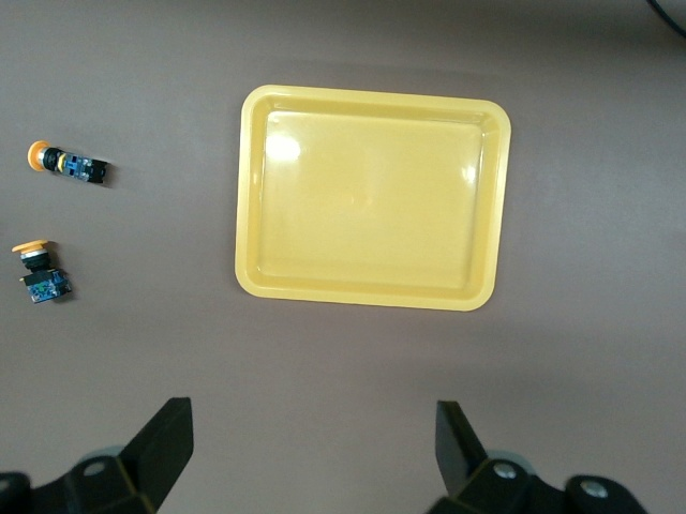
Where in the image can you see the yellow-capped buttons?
[38, 273]

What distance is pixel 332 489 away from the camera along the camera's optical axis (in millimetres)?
594

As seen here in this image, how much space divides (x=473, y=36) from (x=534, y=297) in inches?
13.80

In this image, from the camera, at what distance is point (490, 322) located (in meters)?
0.566

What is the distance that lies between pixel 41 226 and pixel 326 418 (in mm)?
470

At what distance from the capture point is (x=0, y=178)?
0.549m

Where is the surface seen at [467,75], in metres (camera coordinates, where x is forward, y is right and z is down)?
(0.530, 0.157, -0.236)

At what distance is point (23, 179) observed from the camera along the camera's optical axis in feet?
1.801

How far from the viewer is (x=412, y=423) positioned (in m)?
0.582

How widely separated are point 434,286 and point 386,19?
351 mm

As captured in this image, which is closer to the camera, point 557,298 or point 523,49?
point 523,49

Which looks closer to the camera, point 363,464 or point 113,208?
point 113,208

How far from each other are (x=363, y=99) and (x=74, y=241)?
431 millimetres

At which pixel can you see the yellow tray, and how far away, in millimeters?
[372, 197], 549 millimeters

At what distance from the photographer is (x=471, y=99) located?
534mm

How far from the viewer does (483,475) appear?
103 millimetres

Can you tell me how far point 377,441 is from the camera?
0.585 m

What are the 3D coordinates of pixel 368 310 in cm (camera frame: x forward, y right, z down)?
(56.5, 3.1, 7.0)
